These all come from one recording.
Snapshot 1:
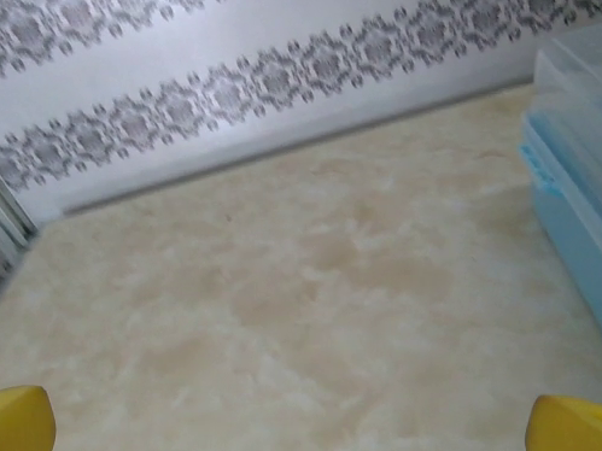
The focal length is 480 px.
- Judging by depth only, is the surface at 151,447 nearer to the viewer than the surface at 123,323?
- Yes
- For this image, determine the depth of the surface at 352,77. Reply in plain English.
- The surface at 352,77 sits 21.8 inches from the camera.
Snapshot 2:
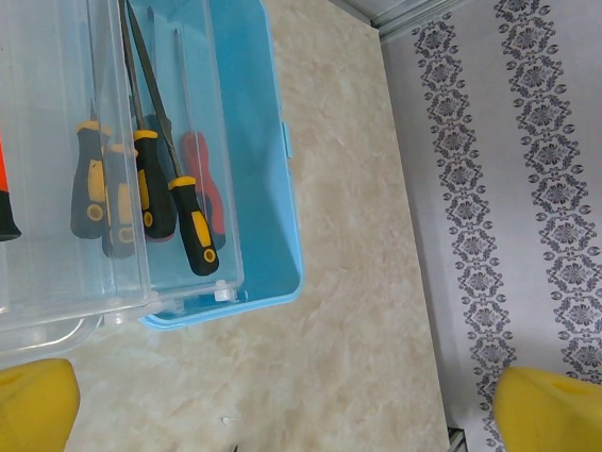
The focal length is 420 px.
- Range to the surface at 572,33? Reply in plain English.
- The distance between the lens and the surface at 572,33 is 23.9 inches.
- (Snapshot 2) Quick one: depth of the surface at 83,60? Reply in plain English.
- The z-distance from the camera to the surface at 83,60 is 8.7 inches.
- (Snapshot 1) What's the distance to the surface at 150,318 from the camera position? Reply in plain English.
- Relative to the camera, the surface at 150,318 sits at a depth of 15.3 inches.
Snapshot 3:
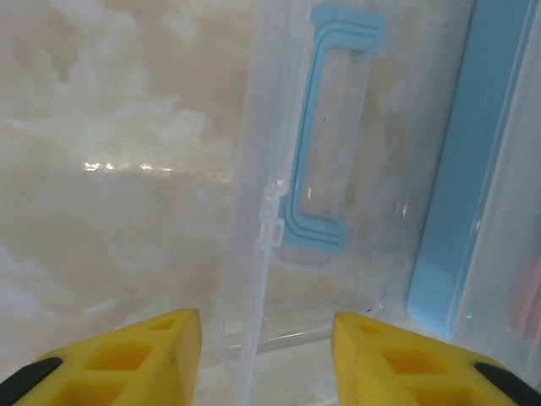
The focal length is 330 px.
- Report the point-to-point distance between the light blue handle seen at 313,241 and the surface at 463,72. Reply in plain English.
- The vector from the light blue handle seen at 313,241 to the surface at 463,72 has a length of 6.4 inches.
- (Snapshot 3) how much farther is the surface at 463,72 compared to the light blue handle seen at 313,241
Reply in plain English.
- Taking the light blue handle seen at 313,241 as the reference, the surface at 463,72 is farther away by 1.4 inches.
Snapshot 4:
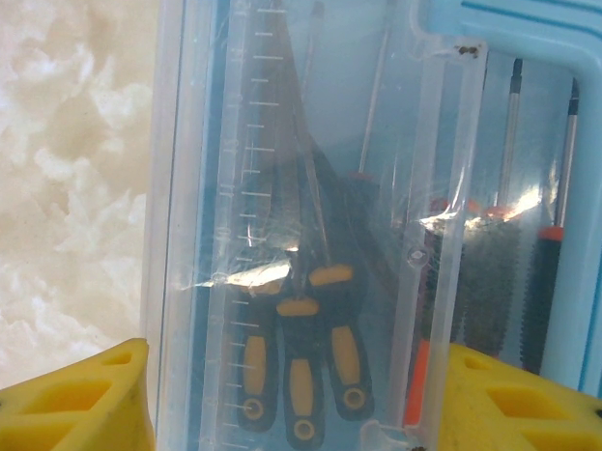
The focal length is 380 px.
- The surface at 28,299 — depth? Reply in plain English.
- The surface at 28,299 appears at a camera distance of 8.9 inches.
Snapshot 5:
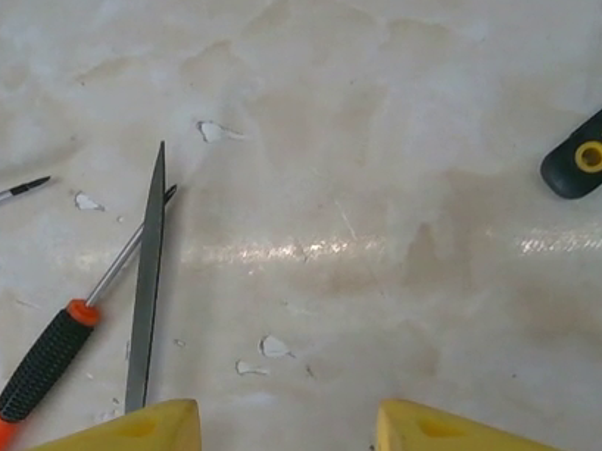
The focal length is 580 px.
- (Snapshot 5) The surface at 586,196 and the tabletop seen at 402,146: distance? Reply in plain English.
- The straight-line distance between the surface at 586,196 and the tabletop seen at 402,146 is 2.1 inches.
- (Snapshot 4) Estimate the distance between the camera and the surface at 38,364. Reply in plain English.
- The distance from the camera to the surface at 38,364 is 9.0 inches.
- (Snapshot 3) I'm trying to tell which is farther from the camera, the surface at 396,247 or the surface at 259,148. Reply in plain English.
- As for the surface at 396,247 and the surface at 259,148, the farther away is the surface at 396,247.
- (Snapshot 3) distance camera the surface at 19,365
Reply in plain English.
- The distance from the camera to the surface at 19,365 is 5.1 inches.
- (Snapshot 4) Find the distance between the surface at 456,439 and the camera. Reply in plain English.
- The depth of the surface at 456,439 is 3.2 inches.
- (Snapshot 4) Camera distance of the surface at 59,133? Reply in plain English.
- In camera coordinates, the surface at 59,133 has a depth of 8.6 inches.
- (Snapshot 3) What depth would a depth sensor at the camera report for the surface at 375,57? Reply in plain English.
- Measured from the camera, the surface at 375,57 is 7.5 inches away.
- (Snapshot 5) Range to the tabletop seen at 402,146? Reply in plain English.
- Relative to the camera, the tabletop seen at 402,146 sits at a depth of 7.0 inches.
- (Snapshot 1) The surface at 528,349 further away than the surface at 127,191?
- No
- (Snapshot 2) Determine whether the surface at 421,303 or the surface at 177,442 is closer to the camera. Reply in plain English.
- In the comparison between the surface at 421,303 and the surface at 177,442, the closer to the camera is the surface at 177,442.
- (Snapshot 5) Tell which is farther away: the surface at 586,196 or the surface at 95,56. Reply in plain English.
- Out of the surface at 586,196 and the surface at 95,56, the one further from the camera is the surface at 95,56.
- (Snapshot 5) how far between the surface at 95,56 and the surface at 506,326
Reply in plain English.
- The estimated distance from the surface at 506,326 to the surface at 95,56 is 6.4 inches.
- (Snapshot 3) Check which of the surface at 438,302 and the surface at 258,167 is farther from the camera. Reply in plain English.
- Of the surface at 438,302 and the surface at 258,167, the one with the larger depth is the surface at 438,302.
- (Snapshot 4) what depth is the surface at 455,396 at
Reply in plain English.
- The distance from the camera to the surface at 455,396 comes out to 3.2 inches.
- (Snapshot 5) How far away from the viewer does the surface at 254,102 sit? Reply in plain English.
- In camera coordinates, the surface at 254,102 has a depth of 7.4 inches.
